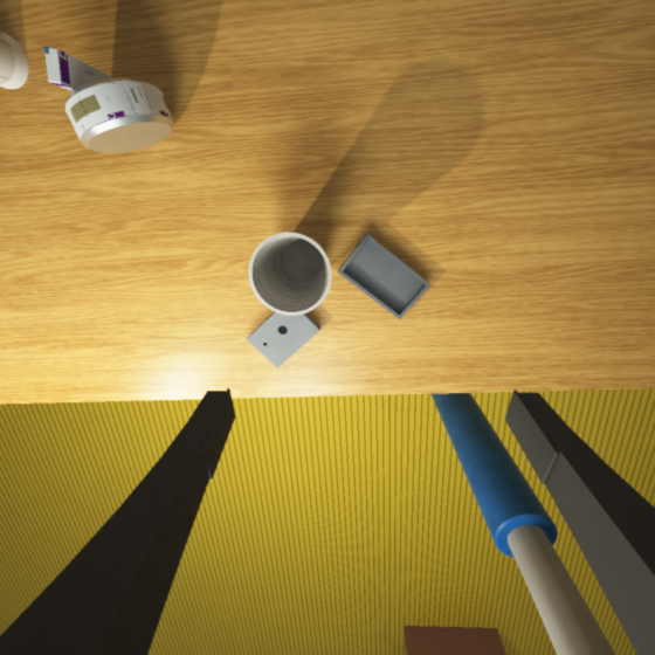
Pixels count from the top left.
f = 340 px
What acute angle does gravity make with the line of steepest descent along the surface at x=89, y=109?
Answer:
86°
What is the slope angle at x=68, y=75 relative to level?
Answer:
90°
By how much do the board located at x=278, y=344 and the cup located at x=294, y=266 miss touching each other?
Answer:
0.02 meters
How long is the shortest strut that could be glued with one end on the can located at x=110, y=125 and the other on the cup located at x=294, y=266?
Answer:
0.15 meters
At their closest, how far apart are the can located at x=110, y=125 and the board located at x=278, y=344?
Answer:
0.21 meters
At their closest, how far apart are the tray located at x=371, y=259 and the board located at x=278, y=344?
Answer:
0.06 meters
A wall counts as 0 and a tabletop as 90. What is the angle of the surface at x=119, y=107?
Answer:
61°
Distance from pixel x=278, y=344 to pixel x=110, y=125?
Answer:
0.27 meters
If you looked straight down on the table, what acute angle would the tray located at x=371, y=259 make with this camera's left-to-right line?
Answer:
37°
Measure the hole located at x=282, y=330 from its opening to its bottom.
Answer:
0.01 meters
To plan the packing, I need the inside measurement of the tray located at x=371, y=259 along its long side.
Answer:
0.09 meters
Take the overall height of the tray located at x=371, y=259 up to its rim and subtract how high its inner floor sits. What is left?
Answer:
0.01 meters
